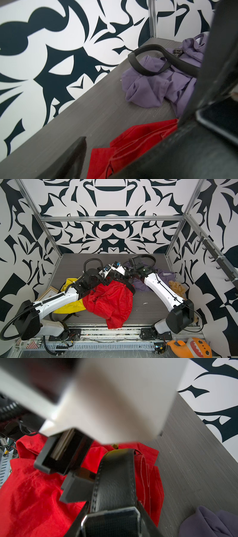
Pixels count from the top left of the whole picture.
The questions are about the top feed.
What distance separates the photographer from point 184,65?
0.345 meters

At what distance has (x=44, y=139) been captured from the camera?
429 mm

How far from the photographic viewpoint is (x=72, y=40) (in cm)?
43.2

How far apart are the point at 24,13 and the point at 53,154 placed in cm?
44.6

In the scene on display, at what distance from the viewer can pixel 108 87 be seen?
1.660ft

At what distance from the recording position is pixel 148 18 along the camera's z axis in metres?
0.633

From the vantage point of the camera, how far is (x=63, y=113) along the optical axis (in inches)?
19.22

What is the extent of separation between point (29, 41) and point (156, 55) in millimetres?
555

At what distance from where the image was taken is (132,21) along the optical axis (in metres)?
0.575

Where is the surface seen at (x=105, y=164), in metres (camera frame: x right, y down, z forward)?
(-0.037, 0.200, 0.296)

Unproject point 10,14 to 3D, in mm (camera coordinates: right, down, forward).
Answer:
(-322, -207, 308)

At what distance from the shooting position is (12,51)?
1.122 feet

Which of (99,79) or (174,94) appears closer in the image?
(174,94)

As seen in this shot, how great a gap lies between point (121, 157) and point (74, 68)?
0.483 meters

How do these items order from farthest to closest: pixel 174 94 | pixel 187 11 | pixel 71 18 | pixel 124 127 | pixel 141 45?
pixel 141 45, pixel 187 11, pixel 71 18, pixel 124 127, pixel 174 94

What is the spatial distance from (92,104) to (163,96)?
301 millimetres

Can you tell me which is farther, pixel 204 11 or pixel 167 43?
pixel 167 43
